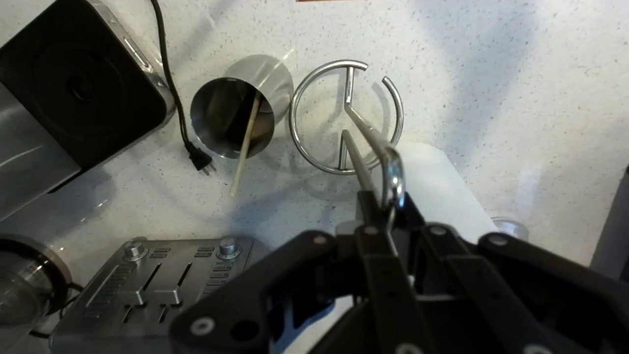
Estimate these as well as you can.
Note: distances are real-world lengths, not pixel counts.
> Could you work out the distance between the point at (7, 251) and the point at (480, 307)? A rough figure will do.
796 mm.
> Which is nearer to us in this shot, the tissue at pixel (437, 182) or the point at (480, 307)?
The point at (480, 307).
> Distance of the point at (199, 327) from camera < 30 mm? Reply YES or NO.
NO.
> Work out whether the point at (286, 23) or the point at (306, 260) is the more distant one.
The point at (286, 23).
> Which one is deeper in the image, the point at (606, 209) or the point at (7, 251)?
The point at (7, 251).
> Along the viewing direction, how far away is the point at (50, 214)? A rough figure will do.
612 mm.
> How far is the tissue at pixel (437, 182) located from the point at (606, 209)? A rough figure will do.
343 mm.
